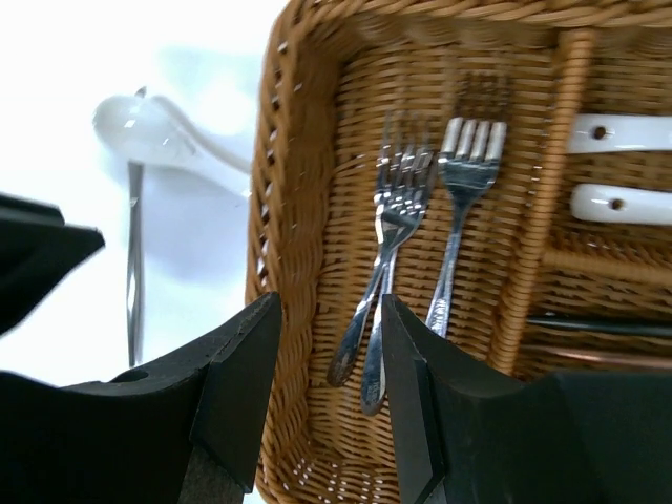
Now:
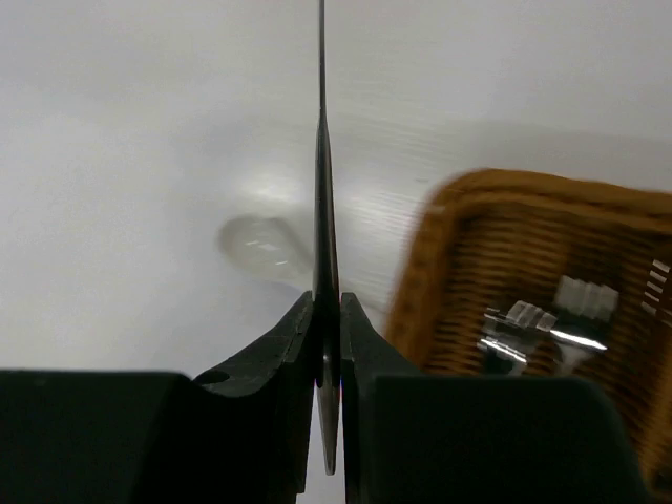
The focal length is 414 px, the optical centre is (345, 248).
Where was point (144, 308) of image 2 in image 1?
hidden
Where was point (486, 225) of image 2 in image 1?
[369, 63]
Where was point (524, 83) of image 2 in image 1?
out of view
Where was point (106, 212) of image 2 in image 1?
out of view
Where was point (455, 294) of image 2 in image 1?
[344, 149]
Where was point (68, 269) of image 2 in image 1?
out of view
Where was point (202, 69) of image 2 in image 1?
out of view
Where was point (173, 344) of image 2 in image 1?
hidden
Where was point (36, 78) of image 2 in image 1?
out of view
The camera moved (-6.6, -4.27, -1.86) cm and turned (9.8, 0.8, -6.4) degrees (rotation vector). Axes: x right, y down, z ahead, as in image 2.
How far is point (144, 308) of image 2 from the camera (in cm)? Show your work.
Same point in image 1: hidden, so can't triangulate
Estimated depth ~ 34.4 cm
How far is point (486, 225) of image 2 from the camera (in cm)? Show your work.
Same point in image 1: (369, 63)
Lens distortion: small
With the camera's turn undone = (369, 63) rotated by (-9.8, -0.8, 6.4) degrees = (377, 146)
Shift in x = 377 - 486 = -109 px
Pixels from centre = 377 - 345 = 32 px
Depth = (focal length * move right - pixels from centre * move ahead) / shift = (414 * (-6.6) - 32 * (-1.86)) / (-109) = (-2732.4 - (-59.52)) / (-109) = -2672.88 / (-109) = 24.5 cm
